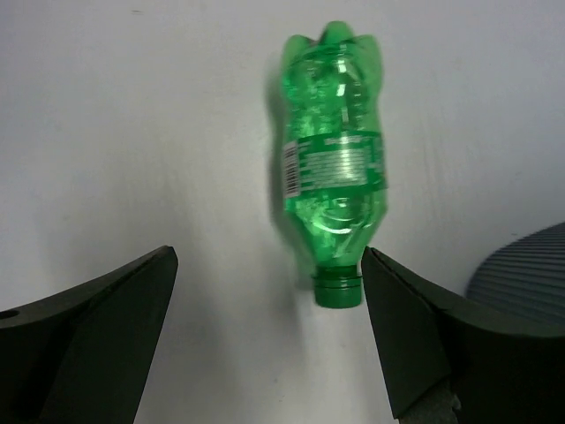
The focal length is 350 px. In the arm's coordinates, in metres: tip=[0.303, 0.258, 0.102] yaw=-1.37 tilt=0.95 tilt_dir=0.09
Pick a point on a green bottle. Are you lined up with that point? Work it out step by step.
Green bottle: at (334, 185)
Where the gripper would land if lowered straight down: (255, 248)
Offset right in the picture: about 0.037 m
Offset up in the picture: about 0.035 m
Picture right, in the arm's axes = (cos(yaw), sin(yaw)) = (cos(-1.37), sin(-1.37)) = (0.199, -0.980)
Picture up, in the arm's axes = (-sin(yaw), cos(yaw)) = (0.980, 0.199)
Move = offset right * picture right + offset up * picture up = 0.037 * (0.199, -0.980) + 0.035 * (0.980, 0.199) = (0.042, -0.029) m
Target = tip + move = (0.303, 0.258) + (0.042, -0.029) = (0.345, 0.229) m
Length of the move = sqrt(0.042^2 + (-0.029)^2) = 0.051 m
Lined up (within 0.02 m)? 0.051 >= 0.02, so no
